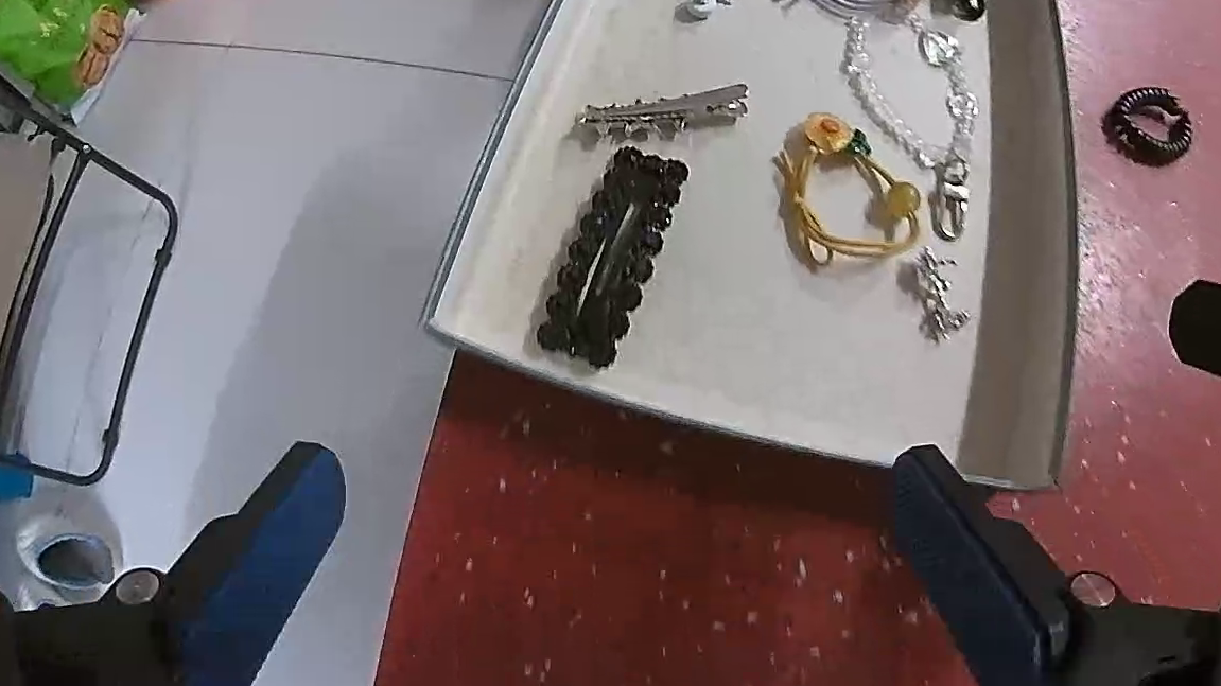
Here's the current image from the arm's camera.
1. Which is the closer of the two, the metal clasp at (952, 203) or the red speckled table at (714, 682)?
The red speckled table.
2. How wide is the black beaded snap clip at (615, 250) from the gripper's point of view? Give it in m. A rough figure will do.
Around 0.03 m.
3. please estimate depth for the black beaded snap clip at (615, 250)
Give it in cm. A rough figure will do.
Around 22 cm.
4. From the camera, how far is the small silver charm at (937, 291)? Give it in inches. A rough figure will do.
Around 9 in.
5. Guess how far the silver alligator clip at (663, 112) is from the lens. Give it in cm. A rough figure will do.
Around 24 cm.
